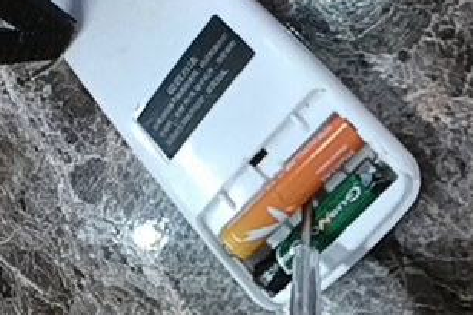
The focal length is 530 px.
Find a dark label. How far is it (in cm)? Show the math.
Location: (217, 54)
Endpoints: (152, 137), (234, 34)
Size in pixels = √((234 − 152)² + (137 − 34)²) = 132 px
Real size ≈ 3.5 cm
Depth = focal length × real size ÷ size in pixels = 530 × 3.5 ÷ 132 = 14.1 cm
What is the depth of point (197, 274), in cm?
15.6
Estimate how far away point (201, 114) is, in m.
0.131
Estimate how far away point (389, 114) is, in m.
0.132
